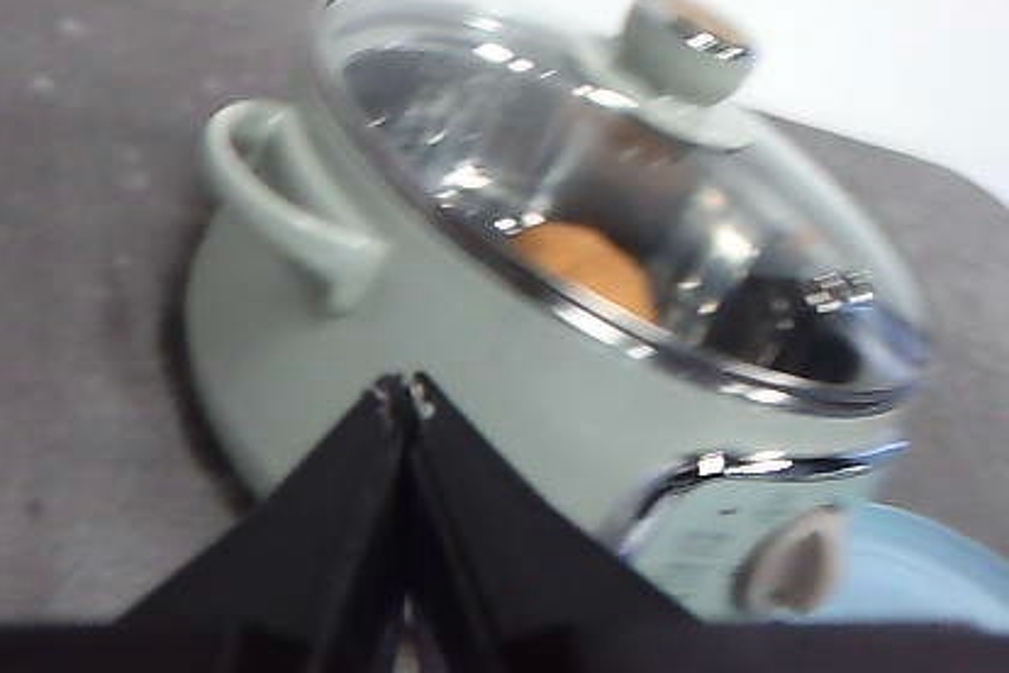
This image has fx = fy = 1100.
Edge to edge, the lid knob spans 1.7 inches.
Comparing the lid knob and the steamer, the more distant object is the lid knob.
